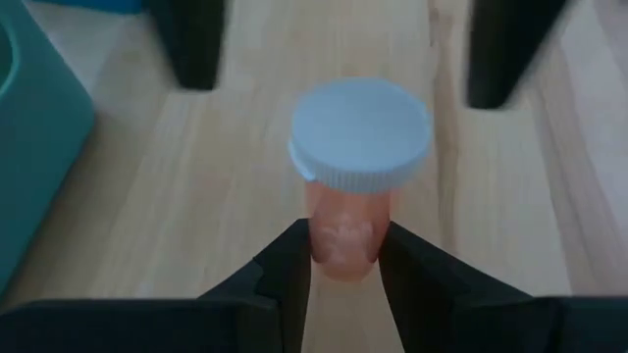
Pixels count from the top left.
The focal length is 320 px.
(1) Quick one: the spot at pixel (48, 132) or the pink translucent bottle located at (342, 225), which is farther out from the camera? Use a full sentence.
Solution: Seen from the camera, of the pink translucent bottle located at (342, 225) and the spot at pixel (48, 132) the further one is the spot at pixel (48, 132).
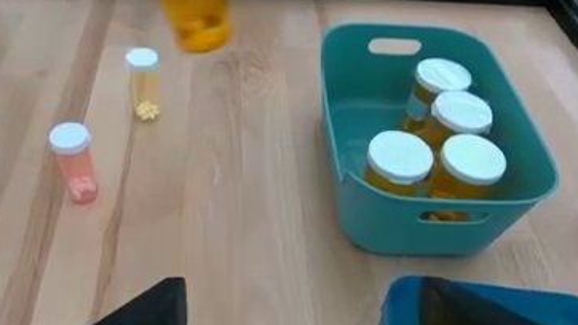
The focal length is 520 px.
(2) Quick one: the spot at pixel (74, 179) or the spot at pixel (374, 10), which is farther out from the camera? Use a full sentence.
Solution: Seen from the camera, of the spot at pixel (374, 10) and the spot at pixel (74, 179) the further one is the spot at pixel (374, 10).
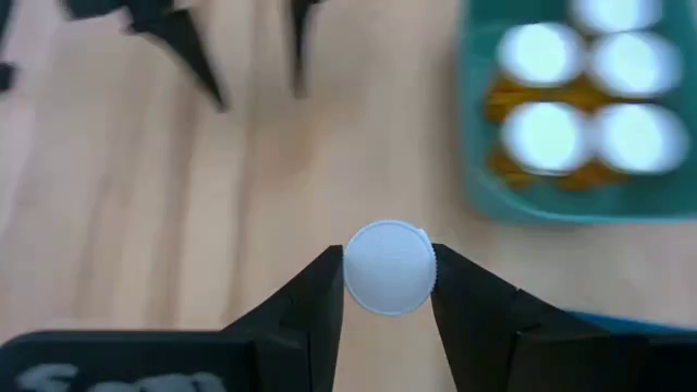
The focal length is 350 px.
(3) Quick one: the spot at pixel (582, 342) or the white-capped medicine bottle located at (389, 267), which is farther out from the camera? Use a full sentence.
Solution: Seen from the camera, of the white-capped medicine bottle located at (389, 267) and the spot at pixel (582, 342) the further one is the white-capped medicine bottle located at (389, 267).
